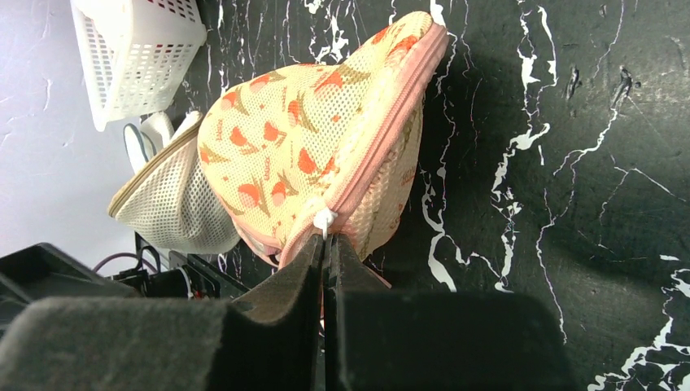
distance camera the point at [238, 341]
About 4.0 cm
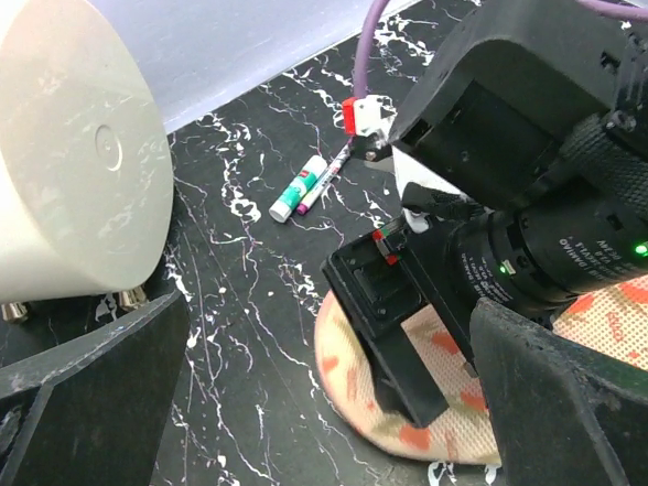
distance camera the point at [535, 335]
About 10.6 cm
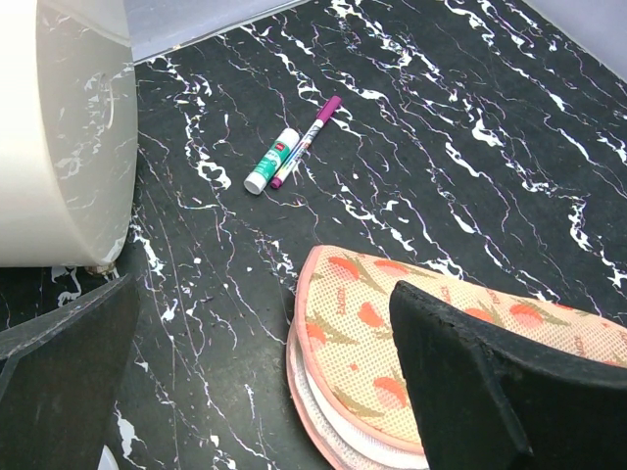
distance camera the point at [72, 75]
About 21.5 cm
